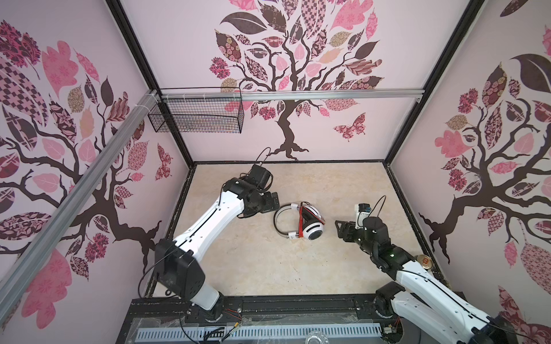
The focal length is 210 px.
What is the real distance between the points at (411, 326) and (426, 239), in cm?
41.2
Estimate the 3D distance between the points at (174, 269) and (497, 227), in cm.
94.1
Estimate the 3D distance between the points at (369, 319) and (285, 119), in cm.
92.0
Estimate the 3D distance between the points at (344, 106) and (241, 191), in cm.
74.5
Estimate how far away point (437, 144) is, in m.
0.90
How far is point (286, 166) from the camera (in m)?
1.20
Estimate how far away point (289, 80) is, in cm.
90.9
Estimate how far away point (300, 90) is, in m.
0.95
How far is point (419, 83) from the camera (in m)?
0.94
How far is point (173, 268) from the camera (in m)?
0.46
